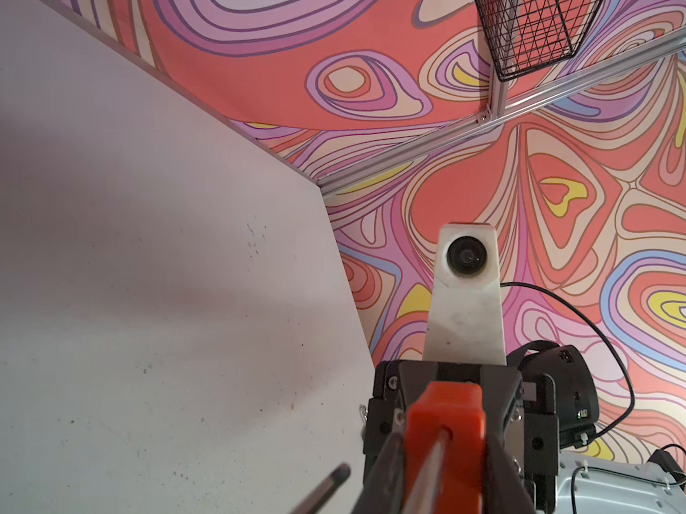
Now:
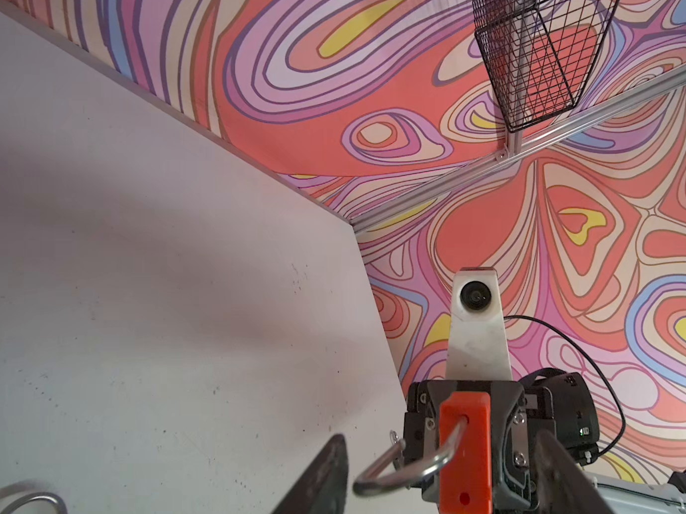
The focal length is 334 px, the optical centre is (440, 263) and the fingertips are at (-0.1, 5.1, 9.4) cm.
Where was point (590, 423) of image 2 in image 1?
[589, 405]
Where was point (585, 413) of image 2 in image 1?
[584, 394]
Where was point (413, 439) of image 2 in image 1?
[377, 432]
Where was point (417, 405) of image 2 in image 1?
[385, 391]
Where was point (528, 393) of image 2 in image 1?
[526, 382]
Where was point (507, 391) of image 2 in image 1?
[502, 381]
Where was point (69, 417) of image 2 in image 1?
out of view
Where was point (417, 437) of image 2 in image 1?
[383, 431]
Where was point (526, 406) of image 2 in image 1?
[523, 398]
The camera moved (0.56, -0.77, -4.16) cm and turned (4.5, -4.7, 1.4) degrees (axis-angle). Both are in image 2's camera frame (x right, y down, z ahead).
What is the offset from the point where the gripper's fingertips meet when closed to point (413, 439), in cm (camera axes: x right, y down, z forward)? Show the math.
In image 1: (377, 432)
Lens distortion: small, but non-square pixels can throw off triangulation
Depth ≈ 23.7 cm
Right of the camera ≈ -1.9 cm
Down from the camera ≈ 11.7 cm
From the fingertips = (right, down, depth) - fingertips = (-1.9, 11.7, 23.7) - (-0.1, 5.1, 9.4) = (-1.8, 6.6, 14.3) cm
Between the fingers? no
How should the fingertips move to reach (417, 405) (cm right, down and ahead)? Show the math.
In image 1: (385, 391)
Lens distortion: small, but non-square pixels can throw off triangulation
Depth ≈ 24.1 cm
Right of the camera ≈ -1.7 cm
Down from the camera ≈ 9.6 cm
From the fingertips = (right, down, depth) - fingertips = (-1.7, 9.6, 24.1) - (-0.1, 5.1, 9.4) = (-1.6, 4.5, 14.7) cm
Between the fingers? no
